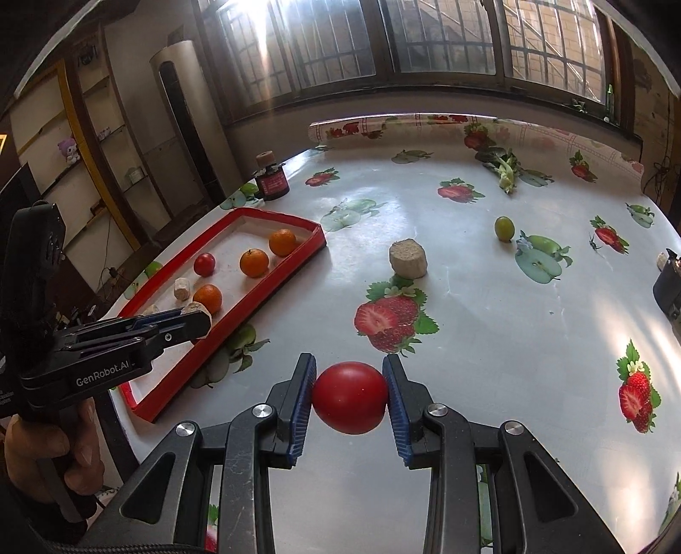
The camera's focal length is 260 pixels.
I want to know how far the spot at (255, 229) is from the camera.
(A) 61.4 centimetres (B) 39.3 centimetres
B

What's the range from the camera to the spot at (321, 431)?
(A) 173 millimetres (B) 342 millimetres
A

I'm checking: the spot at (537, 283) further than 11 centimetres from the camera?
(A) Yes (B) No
A

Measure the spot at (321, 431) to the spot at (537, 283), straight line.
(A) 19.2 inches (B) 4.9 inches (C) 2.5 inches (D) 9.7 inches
D

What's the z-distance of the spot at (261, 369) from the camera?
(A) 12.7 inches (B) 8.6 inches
B

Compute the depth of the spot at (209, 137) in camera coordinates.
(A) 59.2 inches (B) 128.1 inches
A

